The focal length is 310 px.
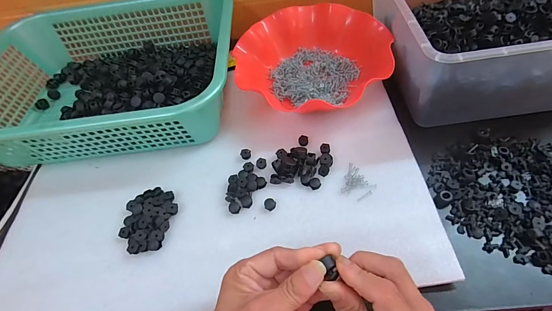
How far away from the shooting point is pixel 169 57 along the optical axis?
55.2 cm

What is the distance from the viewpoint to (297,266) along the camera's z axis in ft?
0.829

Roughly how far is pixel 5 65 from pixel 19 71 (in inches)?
0.85

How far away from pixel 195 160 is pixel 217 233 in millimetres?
113

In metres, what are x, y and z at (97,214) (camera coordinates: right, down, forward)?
(-0.221, 0.073, 0.398)

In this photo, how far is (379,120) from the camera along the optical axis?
0.423 meters

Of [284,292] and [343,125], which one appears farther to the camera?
[343,125]

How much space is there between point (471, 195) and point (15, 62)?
715 mm

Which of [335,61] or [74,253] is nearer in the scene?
[74,253]

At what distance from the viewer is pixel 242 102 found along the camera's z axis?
0.483 metres

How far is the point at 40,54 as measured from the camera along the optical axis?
563 mm

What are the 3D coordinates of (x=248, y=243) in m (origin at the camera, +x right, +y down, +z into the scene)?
(-0.030, 0.100, 0.355)

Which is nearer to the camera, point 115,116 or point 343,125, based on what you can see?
point 115,116

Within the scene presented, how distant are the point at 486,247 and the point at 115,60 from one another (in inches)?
25.35

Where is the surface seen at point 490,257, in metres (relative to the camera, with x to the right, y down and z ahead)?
(0.226, 0.108, 0.315)

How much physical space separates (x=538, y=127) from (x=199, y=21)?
554 mm

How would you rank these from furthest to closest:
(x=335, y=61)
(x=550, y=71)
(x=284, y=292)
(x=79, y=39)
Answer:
1. (x=79, y=39)
2. (x=335, y=61)
3. (x=550, y=71)
4. (x=284, y=292)

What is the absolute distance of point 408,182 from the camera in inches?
14.10

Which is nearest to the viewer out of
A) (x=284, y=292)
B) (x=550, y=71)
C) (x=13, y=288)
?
(x=284, y=292)

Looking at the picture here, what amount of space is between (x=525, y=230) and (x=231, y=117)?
1.290ft

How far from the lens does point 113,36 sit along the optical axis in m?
0.568

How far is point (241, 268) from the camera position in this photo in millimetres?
265

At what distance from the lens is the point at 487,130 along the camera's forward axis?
39.3cm
